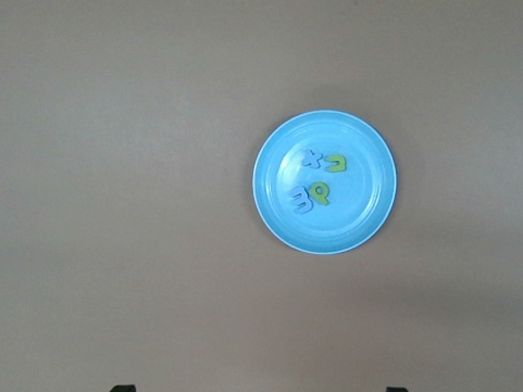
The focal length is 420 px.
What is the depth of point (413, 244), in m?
0.622
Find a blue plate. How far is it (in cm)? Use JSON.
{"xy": [365, 222], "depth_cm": 60.2}
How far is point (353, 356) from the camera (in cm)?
65.9
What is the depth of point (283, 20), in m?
0.576
